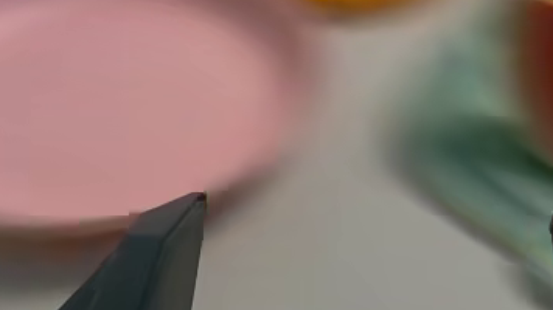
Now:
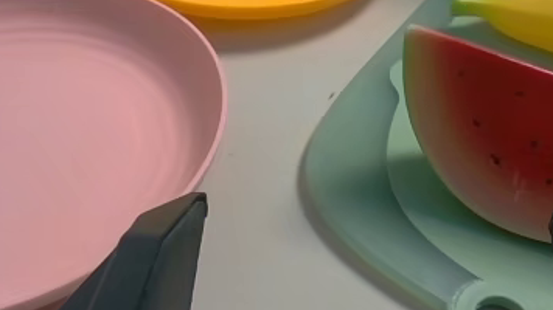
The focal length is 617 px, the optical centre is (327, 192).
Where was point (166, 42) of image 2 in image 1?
[262, 12]
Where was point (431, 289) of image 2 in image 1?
[509, 229]
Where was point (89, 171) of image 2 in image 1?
[194, 117]
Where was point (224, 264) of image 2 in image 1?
[318, 200]
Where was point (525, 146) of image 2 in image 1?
out of view
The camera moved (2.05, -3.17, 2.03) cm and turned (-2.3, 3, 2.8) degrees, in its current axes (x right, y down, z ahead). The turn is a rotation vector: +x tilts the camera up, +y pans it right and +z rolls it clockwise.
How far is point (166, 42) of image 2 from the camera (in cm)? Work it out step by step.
In image 1: (262, 12)
Lens distortion: small
With the camera's turn undone = (262, 12) rotated by (2.3, -3, -2.8) degrees = (219, -12)
Shift in y = -12 - 42 = -54 px
Pixels from centre = -12 - 192 = -204 px
Depth = (focal length * move down - pixels from centre * move ahead) / shift = (617 * (-3.17) - (-204) * 2.03) / (-54) = (-1955.89 - (-414.12)) / (-54) = -1541.77 / (-54) = 28.6 cm
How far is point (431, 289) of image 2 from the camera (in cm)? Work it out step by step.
In image 1: (509, 229)
Lens distortion: small
With the camera's turn undone = (509, 229) rotated by (2.3, -3, -2.8) degrees = (475, 196)
Shift in y = 196 - 289 = -93 px
Pixels from centre = 196 - 192 = 4 px
Depth = (focal length * move down - pixels from centre * move ahead) / shift = (617 * (-3.17) - 4 * 2.03) / (-93) = (-1955.89 - 8.12) / (-93) = -1964.01 / (-93) = 21.1 cm
